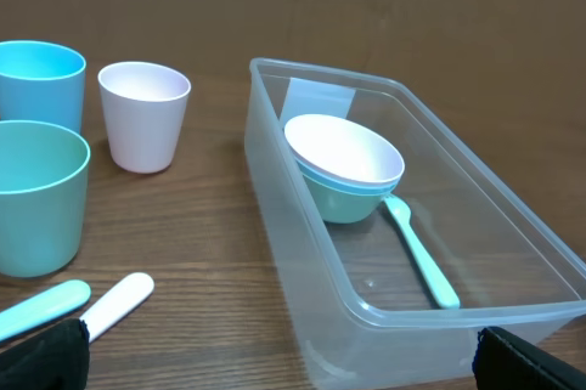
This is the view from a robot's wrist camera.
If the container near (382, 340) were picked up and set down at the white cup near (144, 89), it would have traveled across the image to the left.
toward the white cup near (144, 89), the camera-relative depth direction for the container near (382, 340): farther
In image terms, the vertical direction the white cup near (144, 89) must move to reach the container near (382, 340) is down.
